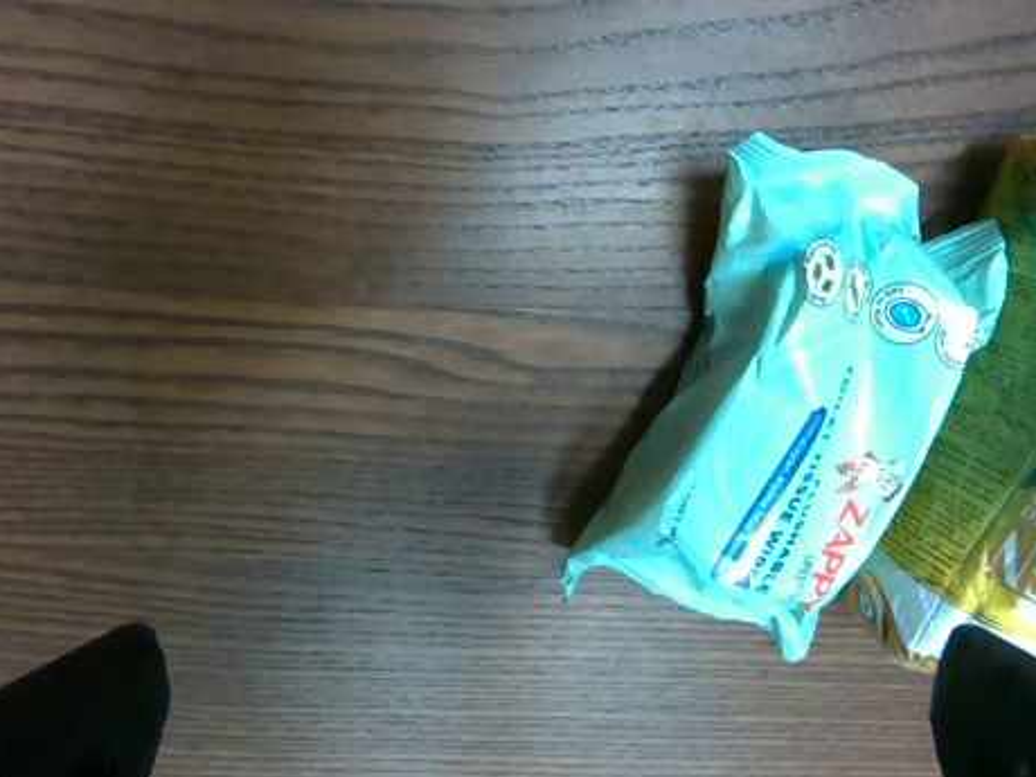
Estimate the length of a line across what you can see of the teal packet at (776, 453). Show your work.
Real size ≈ 11.5 cm
Opposite edges: (712, 613), (891, 168)
Apparent size = √((891 − 712)² + (613 − 168)²) = 480 px
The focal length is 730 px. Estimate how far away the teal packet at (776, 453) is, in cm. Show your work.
Depth = focal length × real size / apparent size = 730 × 11.5 / 480 = 17.5 cm
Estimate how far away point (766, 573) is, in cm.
18.3
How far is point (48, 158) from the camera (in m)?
0.166
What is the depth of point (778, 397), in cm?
16.5
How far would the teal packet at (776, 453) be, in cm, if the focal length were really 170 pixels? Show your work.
Depth = focal length × real size / apparent size = 170 × 11.5 / 480 = 4.1 cm
